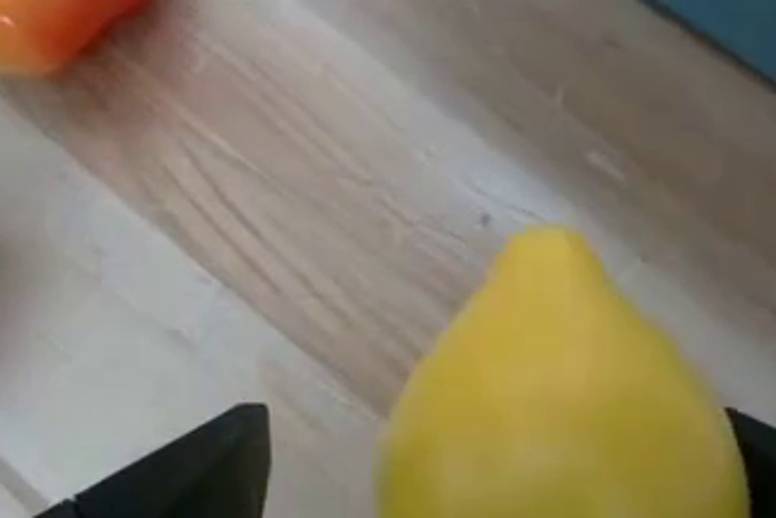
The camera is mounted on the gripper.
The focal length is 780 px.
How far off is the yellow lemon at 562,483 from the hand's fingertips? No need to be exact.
about 3 centimeters
